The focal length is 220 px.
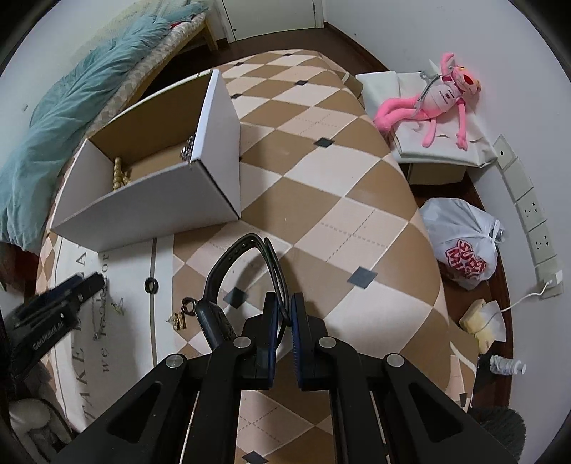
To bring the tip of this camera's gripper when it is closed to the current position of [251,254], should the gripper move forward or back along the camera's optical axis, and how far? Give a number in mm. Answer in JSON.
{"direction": "forward", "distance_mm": 19}

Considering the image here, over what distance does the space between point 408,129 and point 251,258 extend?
56.7cm

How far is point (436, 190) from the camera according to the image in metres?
0.560

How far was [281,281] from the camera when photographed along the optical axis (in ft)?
0.389

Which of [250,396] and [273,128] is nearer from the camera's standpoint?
[250,396]

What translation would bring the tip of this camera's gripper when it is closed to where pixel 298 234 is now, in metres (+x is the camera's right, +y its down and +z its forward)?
(0.009, -0.042, 0.019)

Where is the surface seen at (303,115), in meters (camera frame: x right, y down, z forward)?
(0.019, -0.126, 0.191)

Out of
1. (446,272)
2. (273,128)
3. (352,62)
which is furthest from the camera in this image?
(352,62)

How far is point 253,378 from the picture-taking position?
0.207 feet

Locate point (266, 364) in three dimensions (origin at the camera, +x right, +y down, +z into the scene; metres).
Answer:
(-0.006, 0.043, 0.069)

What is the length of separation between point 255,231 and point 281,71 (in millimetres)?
242

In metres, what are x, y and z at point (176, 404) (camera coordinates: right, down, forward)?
(-0.032, 0.048, 0.046)

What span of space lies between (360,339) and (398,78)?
81.7 centimetres

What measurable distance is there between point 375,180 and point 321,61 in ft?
0.756

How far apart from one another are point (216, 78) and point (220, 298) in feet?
0.535

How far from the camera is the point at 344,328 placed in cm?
12.0

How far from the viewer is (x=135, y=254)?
0.165 meters

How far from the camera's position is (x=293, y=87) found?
0.699ft

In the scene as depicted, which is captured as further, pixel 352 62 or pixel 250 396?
pixel 352 62

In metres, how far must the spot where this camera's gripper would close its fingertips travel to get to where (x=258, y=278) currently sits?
0.025

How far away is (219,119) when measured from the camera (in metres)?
0.130

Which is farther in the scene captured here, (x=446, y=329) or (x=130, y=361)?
(x=130, y=361)

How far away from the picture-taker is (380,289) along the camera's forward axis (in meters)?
0.123

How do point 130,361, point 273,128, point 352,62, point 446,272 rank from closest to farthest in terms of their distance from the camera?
point 130,361, point 273,128, point 446,272, point 352,62

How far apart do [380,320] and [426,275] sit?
0.042 meters

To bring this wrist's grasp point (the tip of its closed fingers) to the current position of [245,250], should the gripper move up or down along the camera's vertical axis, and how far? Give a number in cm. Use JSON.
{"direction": "up", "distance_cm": 3.2}

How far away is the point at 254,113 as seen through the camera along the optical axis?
20.4 centimetres
